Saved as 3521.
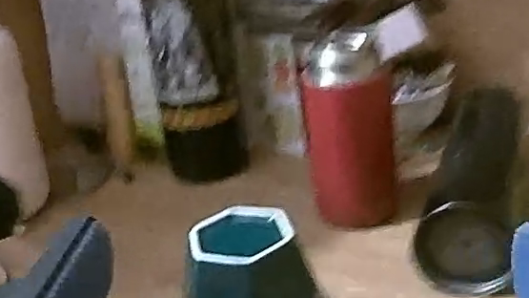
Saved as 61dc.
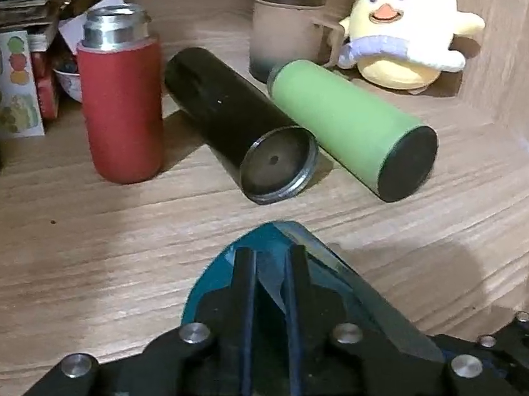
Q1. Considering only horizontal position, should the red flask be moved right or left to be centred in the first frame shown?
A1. left

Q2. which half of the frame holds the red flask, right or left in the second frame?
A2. left

